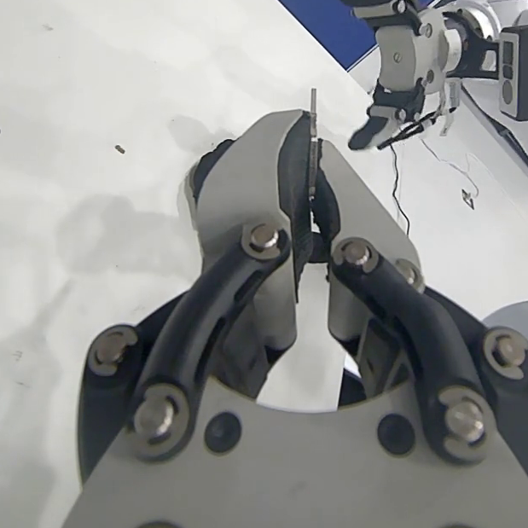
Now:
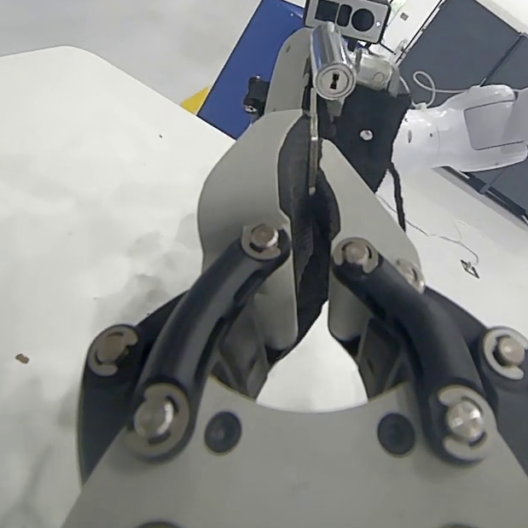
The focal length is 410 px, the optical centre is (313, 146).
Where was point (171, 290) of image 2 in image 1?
[230, 132]
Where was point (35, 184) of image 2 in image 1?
[126, 13]
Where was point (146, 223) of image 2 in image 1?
[214, 71]
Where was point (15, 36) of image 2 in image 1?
out of view
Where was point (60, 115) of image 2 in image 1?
out of view
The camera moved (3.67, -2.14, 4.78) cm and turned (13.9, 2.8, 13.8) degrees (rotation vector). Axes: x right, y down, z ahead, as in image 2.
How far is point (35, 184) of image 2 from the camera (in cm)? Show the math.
Same point in image 1: (126, 13)
Lens distortion: too large to triangulate
Depth by eye ≈ 41.5 cm
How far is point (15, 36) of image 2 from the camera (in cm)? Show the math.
Same point in image 1: out of view, so can't triangulate
Depth by eye ≈ 186.6 cm
